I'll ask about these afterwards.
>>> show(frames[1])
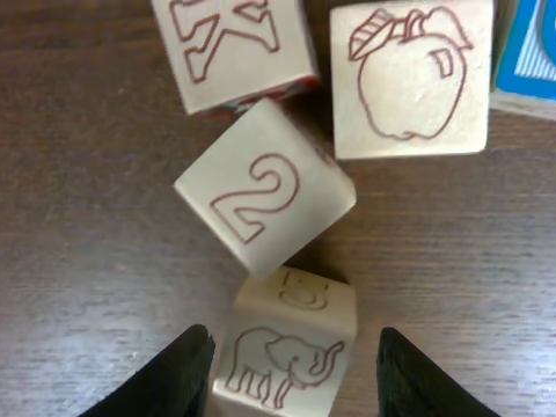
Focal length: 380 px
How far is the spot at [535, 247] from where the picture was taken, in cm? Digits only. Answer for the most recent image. 10.5
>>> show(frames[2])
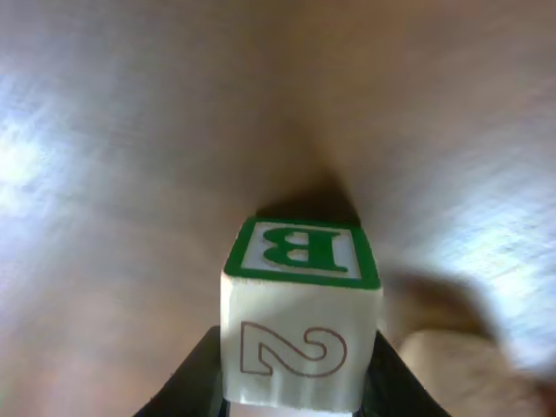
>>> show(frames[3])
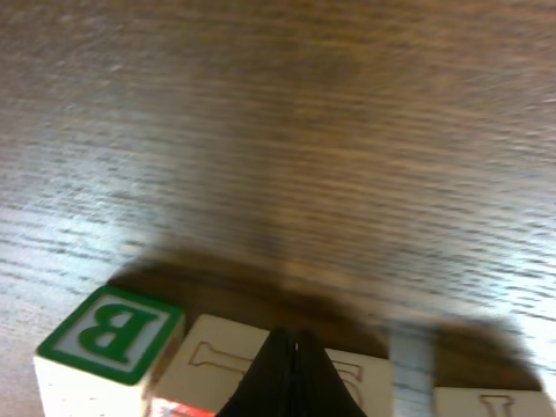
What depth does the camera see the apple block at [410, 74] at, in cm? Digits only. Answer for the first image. 7.4
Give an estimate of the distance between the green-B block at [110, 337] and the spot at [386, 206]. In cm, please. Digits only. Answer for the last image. 8.4
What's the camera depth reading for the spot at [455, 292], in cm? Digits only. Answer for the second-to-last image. 10.2
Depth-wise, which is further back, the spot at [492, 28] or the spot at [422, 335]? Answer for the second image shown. spot at [422, 335]
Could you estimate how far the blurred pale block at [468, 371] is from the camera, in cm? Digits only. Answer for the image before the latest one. 10.2
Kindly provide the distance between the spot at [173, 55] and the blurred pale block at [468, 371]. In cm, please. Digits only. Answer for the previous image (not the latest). 10.9
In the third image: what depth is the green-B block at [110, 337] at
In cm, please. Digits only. 10.7
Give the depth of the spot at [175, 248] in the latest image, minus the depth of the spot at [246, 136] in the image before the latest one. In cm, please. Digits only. 2.6
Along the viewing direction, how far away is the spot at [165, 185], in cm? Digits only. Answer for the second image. 9.6
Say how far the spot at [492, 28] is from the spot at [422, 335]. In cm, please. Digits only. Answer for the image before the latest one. 8.4
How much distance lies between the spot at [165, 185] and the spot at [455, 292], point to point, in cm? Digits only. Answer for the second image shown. 8.3
